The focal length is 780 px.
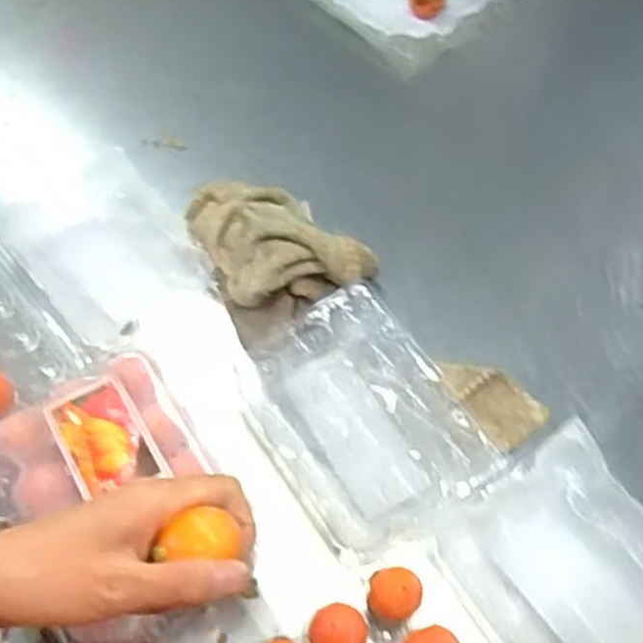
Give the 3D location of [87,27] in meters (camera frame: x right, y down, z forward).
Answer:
(-0.303, -0.380, 0.988)

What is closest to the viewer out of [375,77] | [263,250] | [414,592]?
[414,592]

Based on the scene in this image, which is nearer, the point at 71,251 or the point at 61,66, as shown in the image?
the point at 71,251

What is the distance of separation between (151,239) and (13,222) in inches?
6.26

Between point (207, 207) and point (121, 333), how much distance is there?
0.149 metres

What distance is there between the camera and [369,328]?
2.153 feet

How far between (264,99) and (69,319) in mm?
366

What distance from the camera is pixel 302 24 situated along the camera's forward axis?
0.975 metres

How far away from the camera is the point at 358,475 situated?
0.632 meters

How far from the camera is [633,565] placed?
1.893ft

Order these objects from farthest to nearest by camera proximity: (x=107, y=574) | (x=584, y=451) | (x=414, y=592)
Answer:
(x=584, y=451)
(x=414, y=592)
(x=107, y=574)

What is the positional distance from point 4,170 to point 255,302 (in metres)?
0.359

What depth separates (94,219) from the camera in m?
0.765

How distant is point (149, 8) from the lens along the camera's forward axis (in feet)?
3.295

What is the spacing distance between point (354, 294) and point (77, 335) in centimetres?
25.7

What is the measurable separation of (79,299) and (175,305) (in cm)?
9.0

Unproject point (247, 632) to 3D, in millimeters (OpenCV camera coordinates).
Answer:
(-55, 229, 577)

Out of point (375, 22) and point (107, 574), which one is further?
point (375, 22)

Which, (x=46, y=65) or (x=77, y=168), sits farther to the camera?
(x=46, y=65)

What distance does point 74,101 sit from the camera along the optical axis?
0.921 metres

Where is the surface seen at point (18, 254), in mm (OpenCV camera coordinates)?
(-299, -66, 753)

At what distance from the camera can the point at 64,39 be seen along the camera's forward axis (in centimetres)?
97.2

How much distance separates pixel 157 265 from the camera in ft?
2.482
